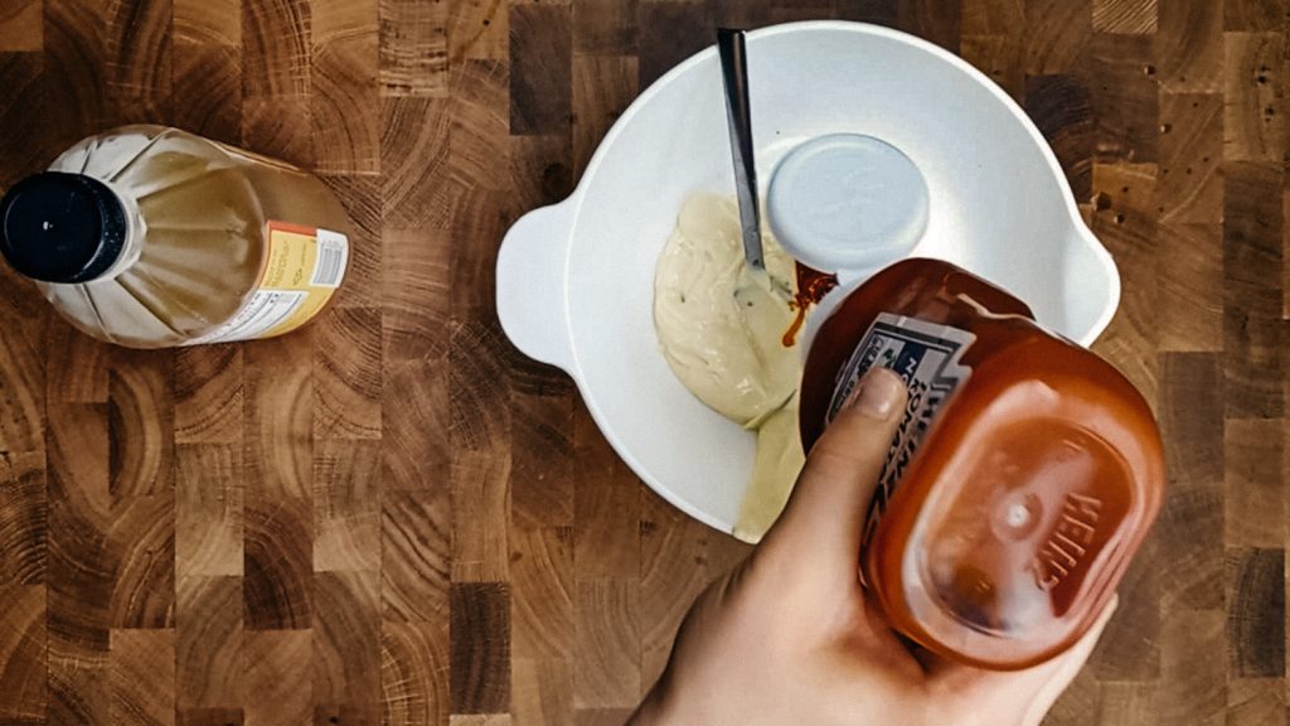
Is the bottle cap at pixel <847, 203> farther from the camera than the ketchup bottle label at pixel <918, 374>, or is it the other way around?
the bottle cap
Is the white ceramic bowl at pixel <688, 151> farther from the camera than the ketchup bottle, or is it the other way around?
the white ceramic bowl
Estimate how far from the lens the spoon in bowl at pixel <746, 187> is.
approximately 0.72m
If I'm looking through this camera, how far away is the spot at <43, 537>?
approximately 0.76m
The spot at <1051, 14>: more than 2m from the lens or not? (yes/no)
no
